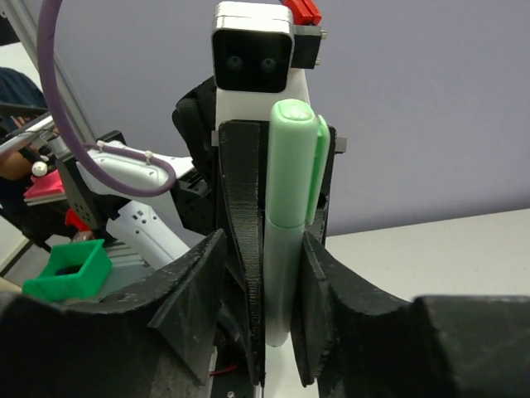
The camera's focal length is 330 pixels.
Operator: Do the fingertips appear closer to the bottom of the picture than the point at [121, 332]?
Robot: no
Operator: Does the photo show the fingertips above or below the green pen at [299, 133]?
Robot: below
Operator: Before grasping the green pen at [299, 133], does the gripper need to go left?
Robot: no
